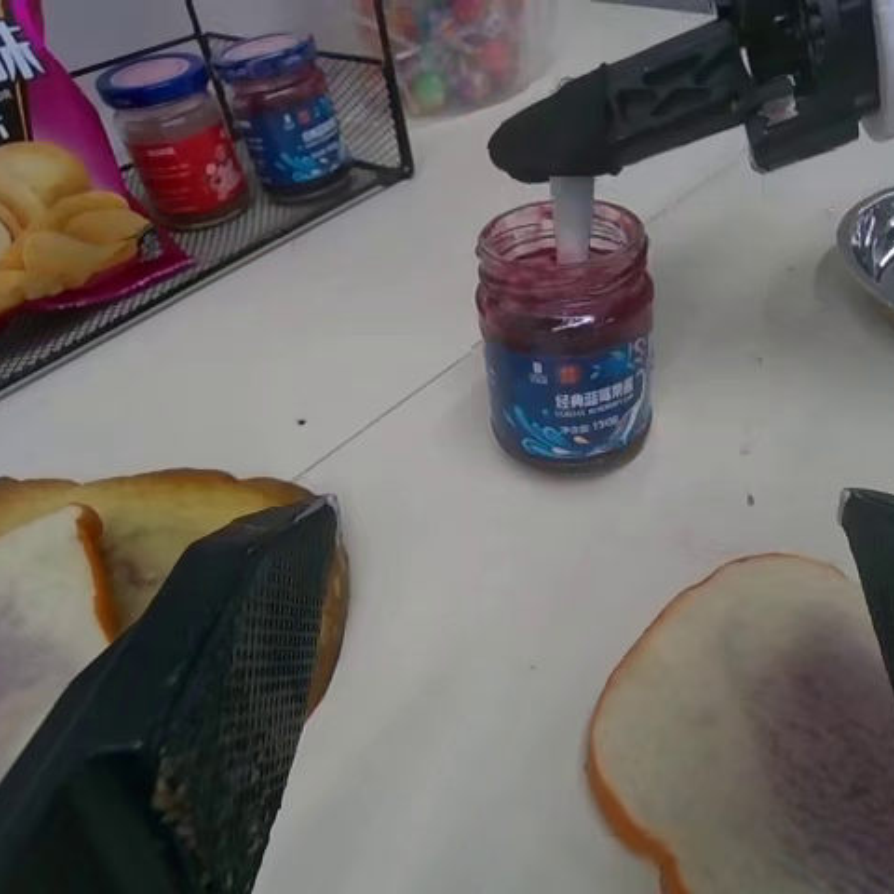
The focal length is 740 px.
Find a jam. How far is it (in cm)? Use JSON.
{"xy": [565, 358], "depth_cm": 22.5}
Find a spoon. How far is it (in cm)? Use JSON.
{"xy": [568, 220], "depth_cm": 22.9}
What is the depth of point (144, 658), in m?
0.062
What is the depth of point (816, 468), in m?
0.254
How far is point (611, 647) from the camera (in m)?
0.211
